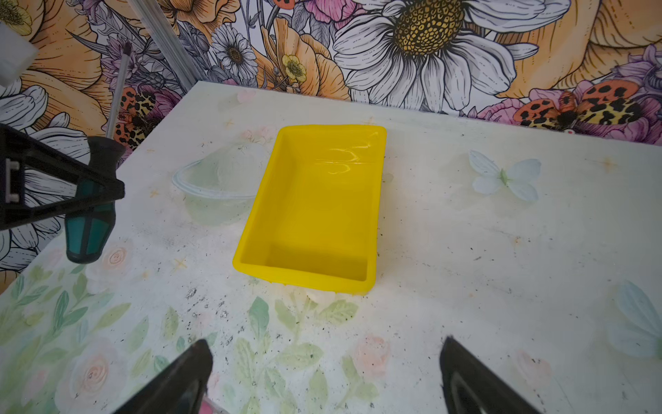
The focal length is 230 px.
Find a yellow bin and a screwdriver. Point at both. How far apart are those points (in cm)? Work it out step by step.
Yellow bin: pixel (309, 237), depth ≈ 36.4 cm
Screwdriver: pixel (88, 223), depth ≈ 19.8 cm
Offset in the image plane ≈ 18.0 cm
Depth offset = 36.4 - 19.8 = 16.6 cm
Straight-line distance = √(offset in the image plane² + depth offset²) = √(18.0² + 16.6²) = 24.5 cm
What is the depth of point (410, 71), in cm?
43.1
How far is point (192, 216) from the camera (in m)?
0.417
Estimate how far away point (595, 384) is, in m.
0.243
